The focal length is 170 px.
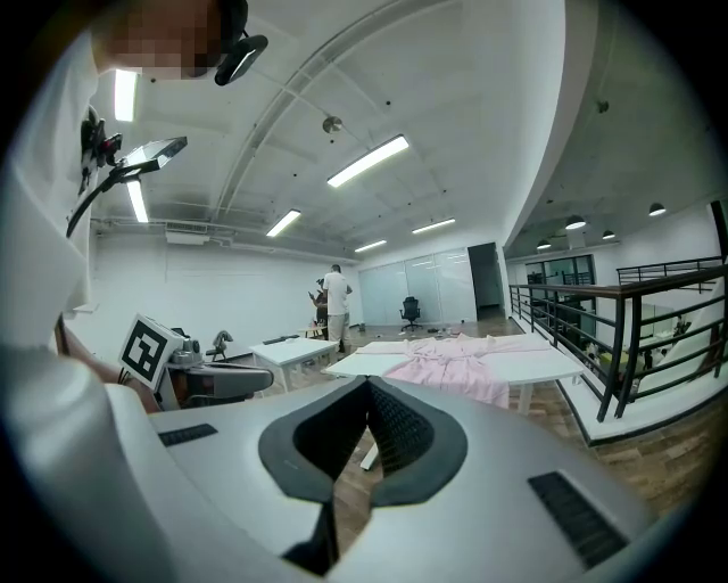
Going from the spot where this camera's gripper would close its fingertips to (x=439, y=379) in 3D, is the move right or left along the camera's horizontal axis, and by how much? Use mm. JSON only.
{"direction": "right", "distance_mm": 293}

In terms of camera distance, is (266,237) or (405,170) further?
(266,237)

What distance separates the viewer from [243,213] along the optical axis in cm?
326.1

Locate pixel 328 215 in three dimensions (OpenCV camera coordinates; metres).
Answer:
(-1.027, -2.044, 4.195)

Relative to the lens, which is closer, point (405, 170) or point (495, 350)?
point (495, 350)

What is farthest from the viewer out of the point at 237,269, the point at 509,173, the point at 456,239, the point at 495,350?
the point at 456,239

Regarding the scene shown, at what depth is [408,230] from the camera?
5.357m

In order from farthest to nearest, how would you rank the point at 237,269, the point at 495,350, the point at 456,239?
the point at 456,239, the point at 237,269, the point at 495,350

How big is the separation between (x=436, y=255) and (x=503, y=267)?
1.968 m

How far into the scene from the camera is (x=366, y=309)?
6.102 metres

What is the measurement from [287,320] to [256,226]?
8.758 feet

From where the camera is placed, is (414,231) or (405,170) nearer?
(405,170)

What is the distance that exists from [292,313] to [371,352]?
4262 millimetres

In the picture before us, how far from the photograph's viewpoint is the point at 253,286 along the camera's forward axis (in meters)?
3.778

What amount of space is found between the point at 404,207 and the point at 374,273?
98.16 inches

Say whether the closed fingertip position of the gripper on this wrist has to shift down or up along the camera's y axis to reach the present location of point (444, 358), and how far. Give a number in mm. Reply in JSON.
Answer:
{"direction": "down", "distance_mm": 261}

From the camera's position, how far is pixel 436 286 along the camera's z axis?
5010 mm

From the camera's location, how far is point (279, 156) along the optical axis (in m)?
2.138

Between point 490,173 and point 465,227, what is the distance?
6.488 ft

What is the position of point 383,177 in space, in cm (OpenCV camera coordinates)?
(32.5, -229.4, 297.4)

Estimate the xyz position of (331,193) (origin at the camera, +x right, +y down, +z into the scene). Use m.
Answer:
(-0.767, -2.161, 3.319)

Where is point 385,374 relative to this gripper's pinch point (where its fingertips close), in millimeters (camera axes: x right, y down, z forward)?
(86, 307, 617)

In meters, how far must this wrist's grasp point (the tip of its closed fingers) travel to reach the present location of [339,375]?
0.835

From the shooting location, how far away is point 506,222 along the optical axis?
312.3 cm

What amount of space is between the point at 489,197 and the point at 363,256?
437.9cm

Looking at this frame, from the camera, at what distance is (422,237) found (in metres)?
5.221

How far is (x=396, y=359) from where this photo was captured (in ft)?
3.034
